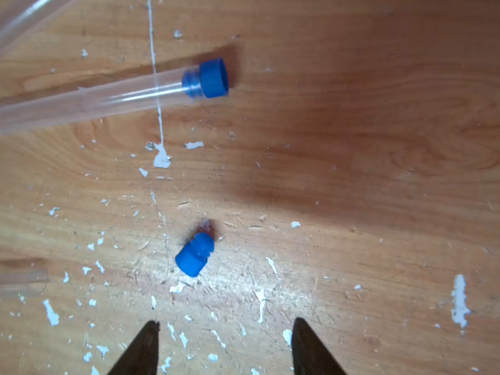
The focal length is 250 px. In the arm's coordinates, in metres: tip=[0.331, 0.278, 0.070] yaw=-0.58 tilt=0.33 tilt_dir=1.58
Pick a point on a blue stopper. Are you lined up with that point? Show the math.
Blue stopper: pixel (191, 259)
Going straight down, the gripper lands at: (246, 265)
Offset right in the image ~ -0.028 m
Offset up in the image ~ 0.008 m
Image right, in the arm's axes = (cos(yaw), sin(yaw)) = (cos(-0.58), sin(-0.58)) = (0.836, -0.548)
Image up, in the arm's axes = (-sin(yaw), cos(yaw)) = (0.548, 0.836)
Move = offset right * image right + offset up * image up = -0.028 * (0.836, -0.548) + 0.008 * (0.548, 0.836) = (-0.019, 0.022) m
Goal = tip + move = (0.331, 0.278) + (-0.019, 0.022) = (0.312, 0.300) m
Distance to move = sqrt((-0.019)**2 + 0.022**2) = 0.029 m
Lined up (within 0.02 m)? 0.029 >= 0.02, so no
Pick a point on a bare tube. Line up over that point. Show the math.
Bare tube: pixel (42, 0)
Going straight down, the gripper lands at: (246, 265)
Offset right in the image ~ -0.115 m
Offset up in the image ~ 0.137 m
Image right, in the arm's axes = (cos(yaw), sin(yaw)) = (cos(-0.58), sin(-0.58)) = (0.836, -0.548)
Image up, in the arm's axes = (-sin(yaw), cos(yaw)) = (0.548, 0.836)
Move = offset right * image right + offset up * image up = -0.115 * (0.836, -0.548) + 0.137 * (0.548, 0.836) = (-0.021, 0.178) m
Goal = tip + move = (0.331, 0.278) + (-0.021, 0.178) = (0.310, 0.456) m
Distance to move = sqrt((-0.021)**2 + 0.178**2) = 0.179 m
Lined up before moving (within 0.02 m)? 0.179 >= 0.02, so no
